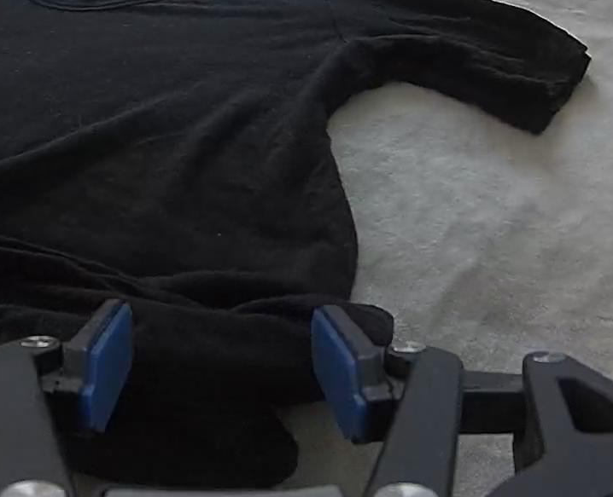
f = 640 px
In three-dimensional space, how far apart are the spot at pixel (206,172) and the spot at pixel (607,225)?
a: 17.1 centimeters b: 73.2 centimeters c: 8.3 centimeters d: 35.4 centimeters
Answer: a
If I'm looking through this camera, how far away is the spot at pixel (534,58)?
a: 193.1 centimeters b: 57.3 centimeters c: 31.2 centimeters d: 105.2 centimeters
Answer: c
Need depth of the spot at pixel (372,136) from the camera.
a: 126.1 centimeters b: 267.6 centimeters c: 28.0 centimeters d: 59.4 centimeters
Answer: c
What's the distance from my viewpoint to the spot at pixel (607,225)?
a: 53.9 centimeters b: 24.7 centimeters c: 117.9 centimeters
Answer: b
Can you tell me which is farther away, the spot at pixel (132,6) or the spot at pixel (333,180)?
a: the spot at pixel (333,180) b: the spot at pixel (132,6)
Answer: b
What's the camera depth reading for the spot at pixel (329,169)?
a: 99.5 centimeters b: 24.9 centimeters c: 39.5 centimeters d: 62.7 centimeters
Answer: b
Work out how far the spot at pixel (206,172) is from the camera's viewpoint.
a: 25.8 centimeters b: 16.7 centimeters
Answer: a
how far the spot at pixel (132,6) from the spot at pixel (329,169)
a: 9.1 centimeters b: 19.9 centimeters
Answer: b
